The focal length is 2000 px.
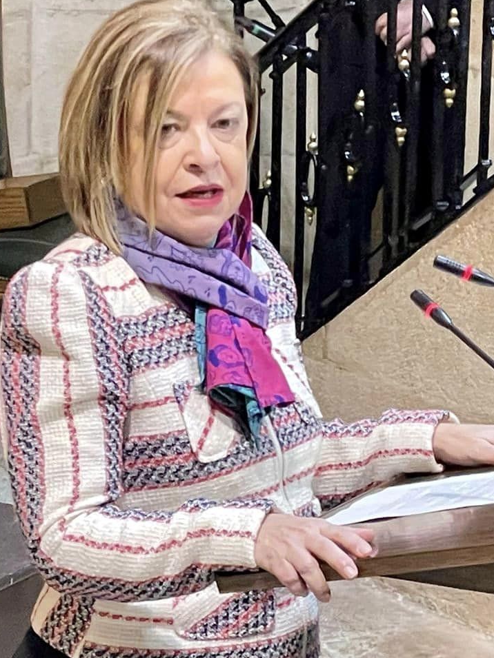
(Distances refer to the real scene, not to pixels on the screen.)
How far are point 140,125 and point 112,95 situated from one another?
43 millimetres

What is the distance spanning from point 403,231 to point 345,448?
7.62 ft

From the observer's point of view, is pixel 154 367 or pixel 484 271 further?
pixel 484 271

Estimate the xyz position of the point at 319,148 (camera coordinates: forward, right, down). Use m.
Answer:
(4.77, 0.17, -0.43)

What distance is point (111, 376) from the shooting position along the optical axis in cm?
206

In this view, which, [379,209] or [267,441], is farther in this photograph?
[379,209]

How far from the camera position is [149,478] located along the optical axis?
2.12 metres

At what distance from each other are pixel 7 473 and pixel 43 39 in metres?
4.37

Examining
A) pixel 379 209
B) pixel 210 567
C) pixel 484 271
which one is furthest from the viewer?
pixel 379 209

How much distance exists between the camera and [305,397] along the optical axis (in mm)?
2258

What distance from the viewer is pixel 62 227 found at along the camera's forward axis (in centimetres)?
602

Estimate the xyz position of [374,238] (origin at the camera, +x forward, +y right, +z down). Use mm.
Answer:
(6519, 417, -297)

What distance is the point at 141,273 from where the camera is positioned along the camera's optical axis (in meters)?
2.13

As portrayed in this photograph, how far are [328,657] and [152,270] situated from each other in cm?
247

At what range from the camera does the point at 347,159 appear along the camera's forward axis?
468cm

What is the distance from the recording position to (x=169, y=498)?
2.12m

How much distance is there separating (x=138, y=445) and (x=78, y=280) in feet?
0.61

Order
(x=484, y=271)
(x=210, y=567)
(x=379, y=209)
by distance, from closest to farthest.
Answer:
(x=210, y=567) → (x=484, y=271) → (x=379, y=209)

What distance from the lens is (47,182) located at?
19.6 feet

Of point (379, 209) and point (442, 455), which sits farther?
point (379, 209)

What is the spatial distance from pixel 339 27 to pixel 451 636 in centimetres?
143

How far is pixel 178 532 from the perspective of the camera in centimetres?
202

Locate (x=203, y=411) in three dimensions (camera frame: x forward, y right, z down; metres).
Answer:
(2.13, -0.05, 0.09)
